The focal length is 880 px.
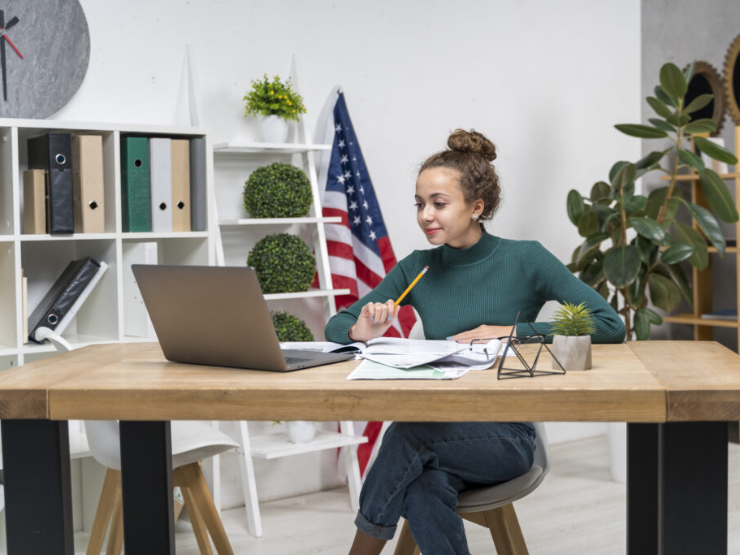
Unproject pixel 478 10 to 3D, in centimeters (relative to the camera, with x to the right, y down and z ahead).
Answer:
(49, -121, 398)

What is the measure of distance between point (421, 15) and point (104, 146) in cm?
163

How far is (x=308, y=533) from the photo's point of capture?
303 cm

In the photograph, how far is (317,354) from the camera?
1.72 m

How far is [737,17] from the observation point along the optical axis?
4.49 m

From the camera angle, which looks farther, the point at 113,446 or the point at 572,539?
the point at 572,539

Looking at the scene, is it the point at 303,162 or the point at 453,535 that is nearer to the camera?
the point at 453,535

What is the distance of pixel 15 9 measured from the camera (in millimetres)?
2854

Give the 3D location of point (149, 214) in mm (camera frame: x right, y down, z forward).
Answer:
(-719, -203, 2864)

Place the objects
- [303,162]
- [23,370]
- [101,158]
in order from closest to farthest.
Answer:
1. [23,370]
2. [101,158]
3. [303,162]

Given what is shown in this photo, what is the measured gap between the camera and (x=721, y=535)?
1380mm

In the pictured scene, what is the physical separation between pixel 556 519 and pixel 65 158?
2.05 metres

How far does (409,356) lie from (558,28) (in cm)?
311

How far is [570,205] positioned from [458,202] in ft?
5.81

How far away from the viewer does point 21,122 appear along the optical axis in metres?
2.65

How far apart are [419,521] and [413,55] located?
8.31ft

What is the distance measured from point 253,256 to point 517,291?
126cm

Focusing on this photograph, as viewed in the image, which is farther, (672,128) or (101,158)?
(672,128)

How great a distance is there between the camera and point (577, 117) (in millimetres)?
4373

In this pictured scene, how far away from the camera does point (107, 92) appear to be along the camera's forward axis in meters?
3.07

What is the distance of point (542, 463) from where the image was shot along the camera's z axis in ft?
6.42

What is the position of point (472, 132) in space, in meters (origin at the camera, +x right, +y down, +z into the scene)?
(0.27, -0.38, 2.30)

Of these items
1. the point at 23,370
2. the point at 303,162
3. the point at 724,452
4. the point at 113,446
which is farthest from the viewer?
the point at 303,162
